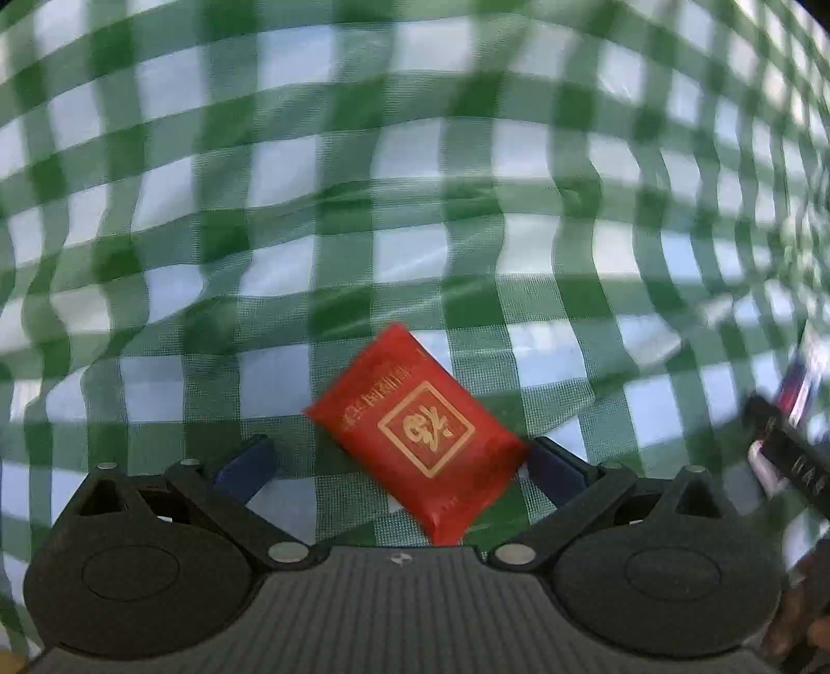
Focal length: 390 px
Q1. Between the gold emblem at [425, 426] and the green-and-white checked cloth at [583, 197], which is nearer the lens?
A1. The gold emblem.

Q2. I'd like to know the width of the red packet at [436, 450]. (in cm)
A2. 4.7 centimetres.

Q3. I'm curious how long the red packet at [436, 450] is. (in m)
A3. 0.075 metres.

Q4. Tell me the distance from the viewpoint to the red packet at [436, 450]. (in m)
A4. 0.135 metres.

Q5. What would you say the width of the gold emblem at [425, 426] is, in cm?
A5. 2.8 centimetres.

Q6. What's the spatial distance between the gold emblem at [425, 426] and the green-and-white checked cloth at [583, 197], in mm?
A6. 138 millimetres.

